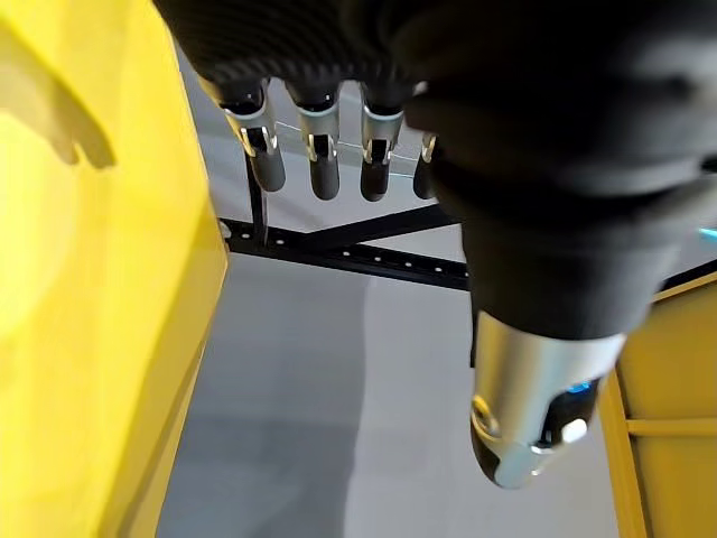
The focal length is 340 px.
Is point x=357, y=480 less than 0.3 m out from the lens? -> no
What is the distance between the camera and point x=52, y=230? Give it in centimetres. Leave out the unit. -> 17.2
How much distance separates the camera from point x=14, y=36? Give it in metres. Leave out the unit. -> 0.131
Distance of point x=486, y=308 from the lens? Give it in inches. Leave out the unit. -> 2.7
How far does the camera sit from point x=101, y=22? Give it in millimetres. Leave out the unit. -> 182
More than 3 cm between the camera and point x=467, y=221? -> yes
